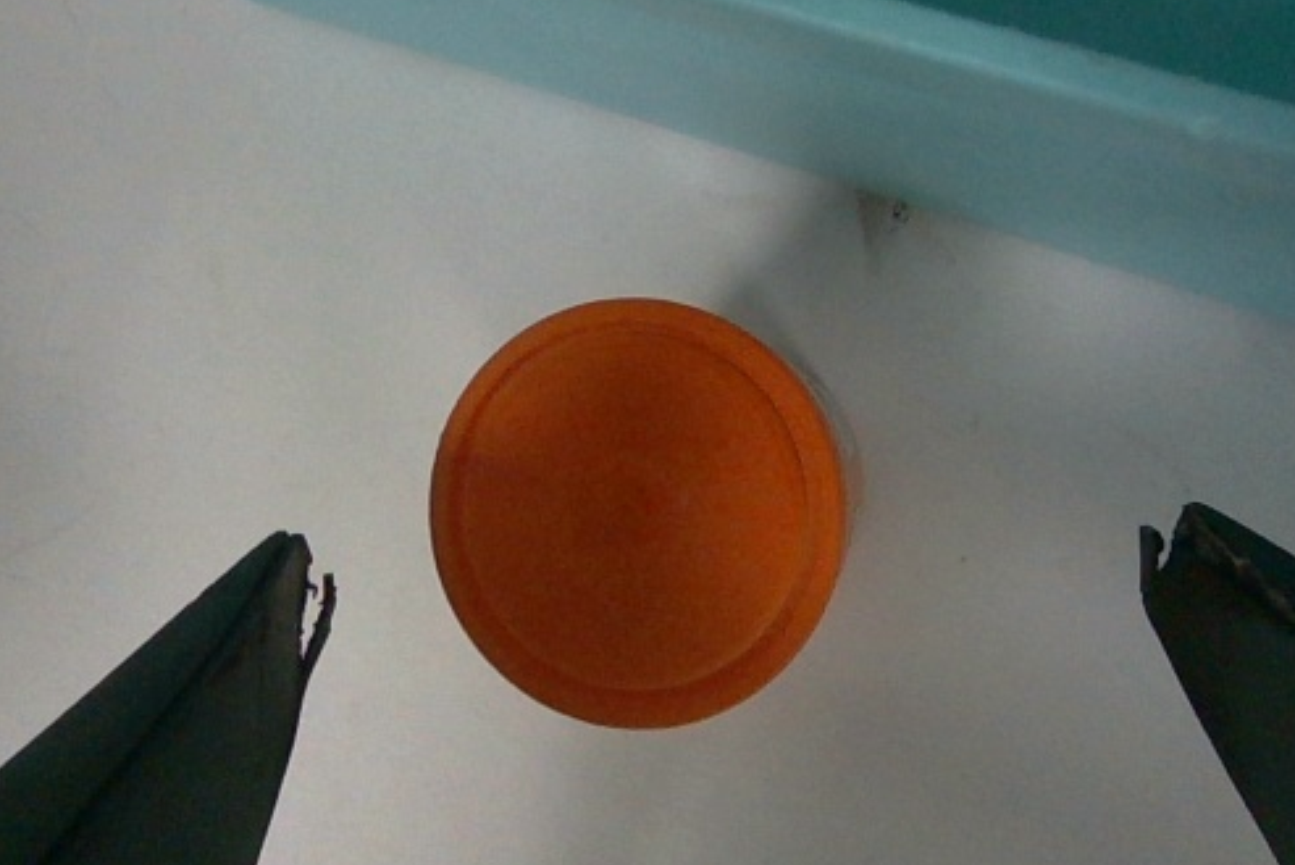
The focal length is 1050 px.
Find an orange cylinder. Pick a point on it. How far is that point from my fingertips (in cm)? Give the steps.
Where the fingertips would meet: at (688, 542), depth ≈ 10.0 cm
Orange cylinder: at (636, 511), depth ≈ 11.3 cm
Ahead = object depth - fingertip depth = 11.3 - 10.0 = 1.3 cm
Right of the fingertips ≈ -0.5 cm
Down from the fingertips ≈ -0.1 cm
Distance = √(ahead² + right² + down²) = √(1.3² + (-0.5)² + (-0.1)²) = 1.4 cm
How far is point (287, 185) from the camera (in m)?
0.217
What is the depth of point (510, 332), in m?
0.201
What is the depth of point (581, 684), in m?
0.112
